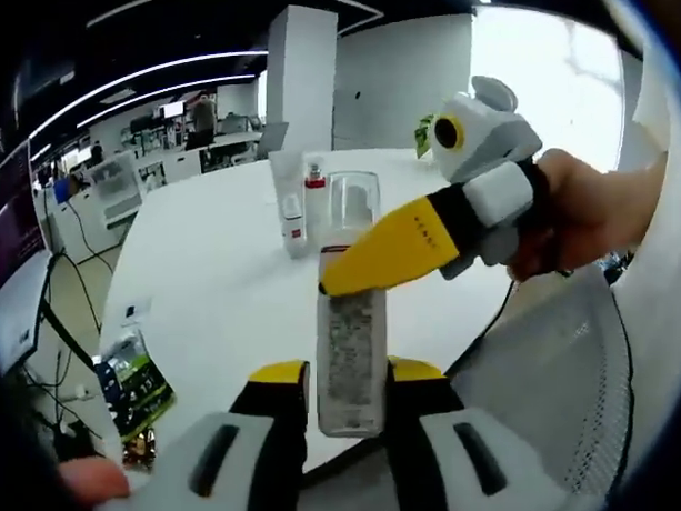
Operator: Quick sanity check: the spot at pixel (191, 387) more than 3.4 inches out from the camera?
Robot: yes
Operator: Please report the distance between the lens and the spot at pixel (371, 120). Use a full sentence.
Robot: The z-distance from the camera to the spot at pixel (371, 120) is 293.6 centimeters.
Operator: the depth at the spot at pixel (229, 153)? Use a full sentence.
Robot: From where the picture was taken, the spot at pixel (229, 153) is about 246.7 centimeters away.
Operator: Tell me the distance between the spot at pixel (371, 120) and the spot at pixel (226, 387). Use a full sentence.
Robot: The vector from the spot at pixel (371, 120) to the spot at pixel (226, 387) has a length of 346.9 centimeters.
